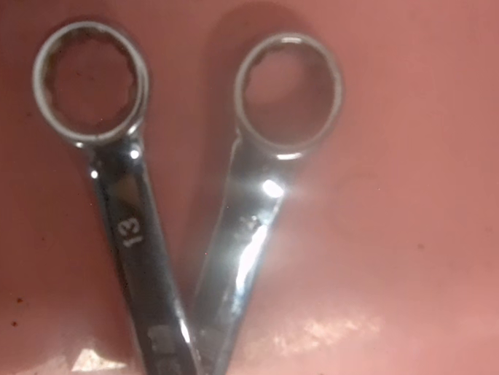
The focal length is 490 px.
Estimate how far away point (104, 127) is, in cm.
9.9
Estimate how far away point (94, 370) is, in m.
0.12
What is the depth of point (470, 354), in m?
0.12
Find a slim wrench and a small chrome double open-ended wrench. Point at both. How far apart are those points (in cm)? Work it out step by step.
Slim wrench: pixel (264, 162), depth: about 10.4 cm
Small chrome double open-ended wrench: pixel (181, 374), depth: about 10.9 cm
Offset across the image: about 4.7 cm
Depth offset = 10.9 - 10.4 = 0.5 cm
Straight-line distance = sqrt(offset across the image^2 + depth offset^2) = sqrt(4.7^2 + 0.5^2) = 4.7 cm
